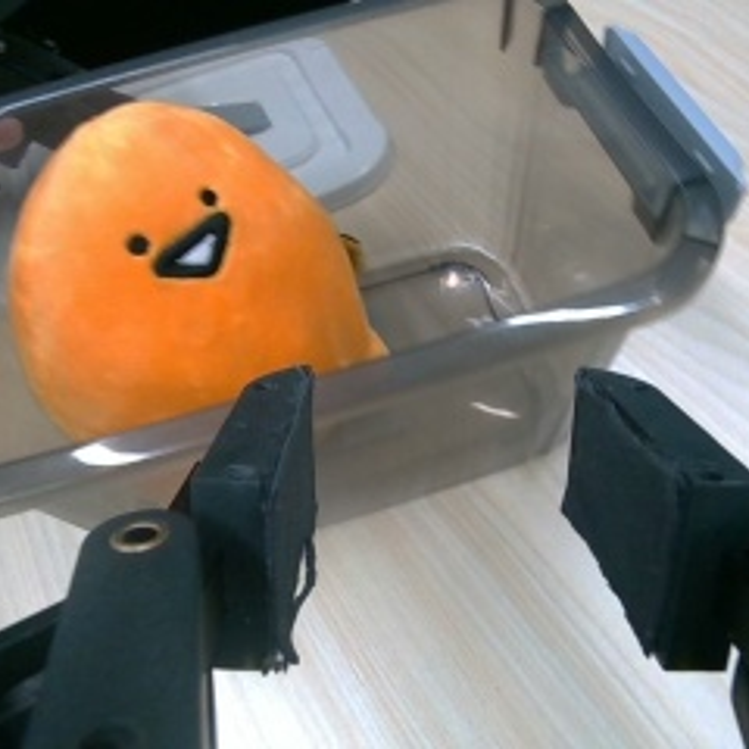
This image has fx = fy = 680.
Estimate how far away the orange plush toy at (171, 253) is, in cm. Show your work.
Physical size ≈ 10.5 cm
Edges: (11, 300), (323, 210)
Size in the image = √((323 − 11)² + (300 − 210)²) = 325 px
Depth = focal length × physical size / size in the image = 680 × 10.5 / 325 = 22.0 cm
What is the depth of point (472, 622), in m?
0.26
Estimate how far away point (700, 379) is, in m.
0.30
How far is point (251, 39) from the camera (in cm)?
25.0
